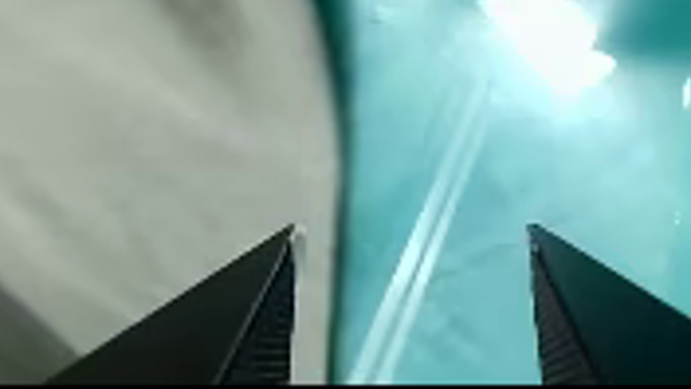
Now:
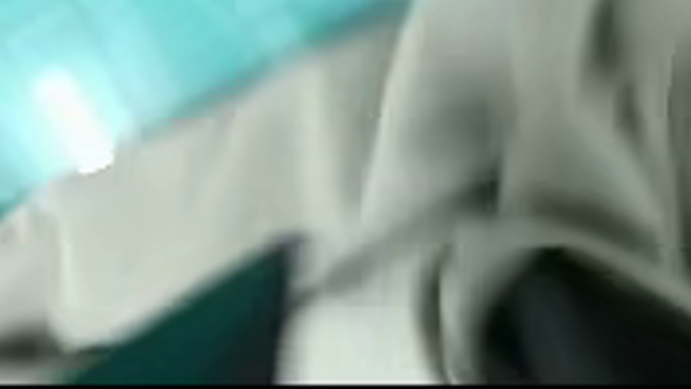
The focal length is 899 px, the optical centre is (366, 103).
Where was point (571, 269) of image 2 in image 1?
on the gripper
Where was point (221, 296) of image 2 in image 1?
on the gripper
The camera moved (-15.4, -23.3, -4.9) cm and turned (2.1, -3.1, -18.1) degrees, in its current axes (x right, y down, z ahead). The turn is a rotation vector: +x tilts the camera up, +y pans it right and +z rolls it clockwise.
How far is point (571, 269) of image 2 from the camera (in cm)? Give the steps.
In image 1: it moves with the camera, so can't triangulate
Estimated depth ~ 16.9 cm
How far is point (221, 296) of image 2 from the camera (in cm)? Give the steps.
In image 1: it moves with the camera, so can't triangulate
Estimated depth ~ 15.9 cm
